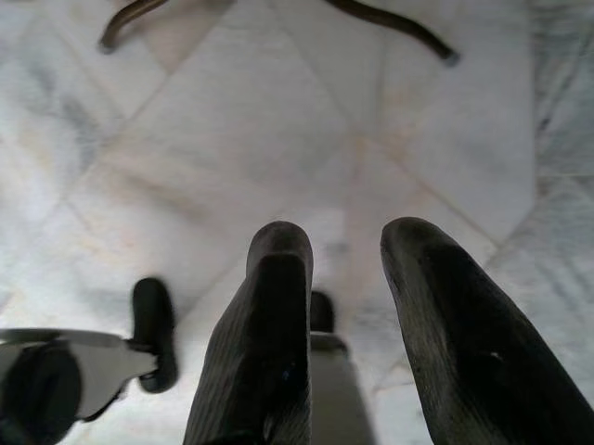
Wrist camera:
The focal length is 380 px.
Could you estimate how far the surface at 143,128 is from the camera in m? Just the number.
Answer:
0.689
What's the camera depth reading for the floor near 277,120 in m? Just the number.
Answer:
0.671
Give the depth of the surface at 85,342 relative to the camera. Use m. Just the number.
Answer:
0.400
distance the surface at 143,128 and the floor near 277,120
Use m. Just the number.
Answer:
0.250
